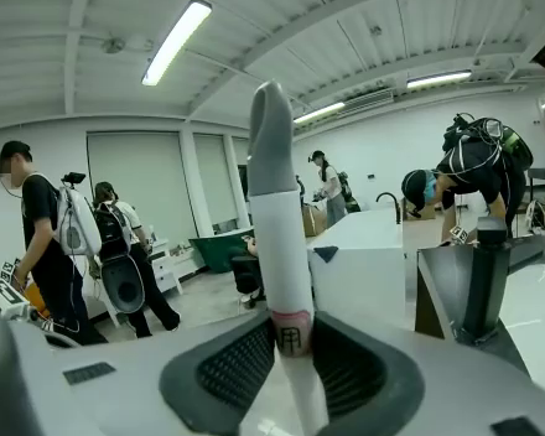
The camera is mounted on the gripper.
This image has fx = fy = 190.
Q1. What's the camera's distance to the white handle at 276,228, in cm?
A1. 8.3

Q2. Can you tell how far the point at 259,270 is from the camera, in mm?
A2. 1357

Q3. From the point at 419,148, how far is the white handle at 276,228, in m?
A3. 4.666

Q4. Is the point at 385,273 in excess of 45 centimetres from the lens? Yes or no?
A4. yes

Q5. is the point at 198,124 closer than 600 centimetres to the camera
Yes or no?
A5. yes

